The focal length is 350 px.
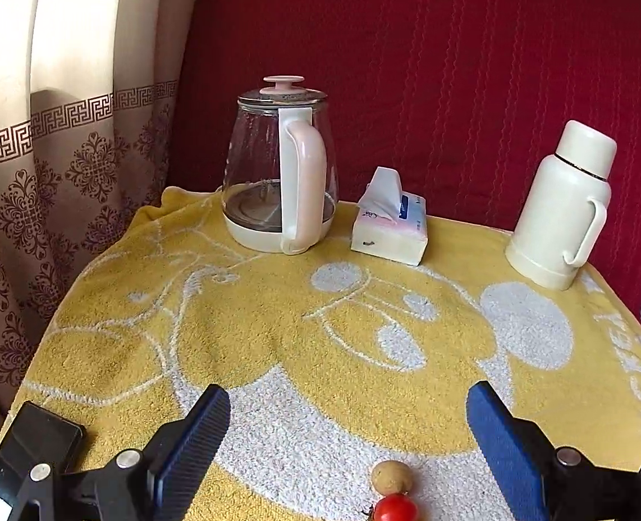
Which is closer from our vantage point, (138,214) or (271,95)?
(271,95)

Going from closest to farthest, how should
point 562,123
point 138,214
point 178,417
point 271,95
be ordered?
point 178,417, point 271,95, point 138,214, point 562,123

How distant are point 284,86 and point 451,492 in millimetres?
426

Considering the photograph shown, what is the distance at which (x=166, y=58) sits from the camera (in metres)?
0.756

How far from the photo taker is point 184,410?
229 mm

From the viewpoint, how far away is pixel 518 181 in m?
0.885

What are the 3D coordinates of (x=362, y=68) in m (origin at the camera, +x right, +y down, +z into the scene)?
(0.105, -0.534, 0.848)

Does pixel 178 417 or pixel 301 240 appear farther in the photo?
pixel 301 240

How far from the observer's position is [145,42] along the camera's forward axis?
0.612 m

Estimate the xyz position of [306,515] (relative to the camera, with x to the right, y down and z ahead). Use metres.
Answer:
(-0.012, 0.158, 0.174)

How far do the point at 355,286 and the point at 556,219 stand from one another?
0.973 ft

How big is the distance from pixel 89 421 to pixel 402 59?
39.51 inches

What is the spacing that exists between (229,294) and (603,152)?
504 mm

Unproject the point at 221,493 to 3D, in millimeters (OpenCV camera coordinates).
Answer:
(-68, 147, 180)

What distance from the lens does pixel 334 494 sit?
0.187 meters

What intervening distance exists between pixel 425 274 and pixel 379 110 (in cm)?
64.1

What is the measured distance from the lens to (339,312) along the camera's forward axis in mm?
333

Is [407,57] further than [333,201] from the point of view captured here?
Yes

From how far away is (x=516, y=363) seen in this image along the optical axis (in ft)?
0.977

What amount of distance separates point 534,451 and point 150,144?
3.027 feet

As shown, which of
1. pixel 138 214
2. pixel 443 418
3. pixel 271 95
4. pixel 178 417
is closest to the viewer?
pixel 178 417

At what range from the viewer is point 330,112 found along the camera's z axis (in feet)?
2.970

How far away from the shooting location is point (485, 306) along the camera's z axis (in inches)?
14.59
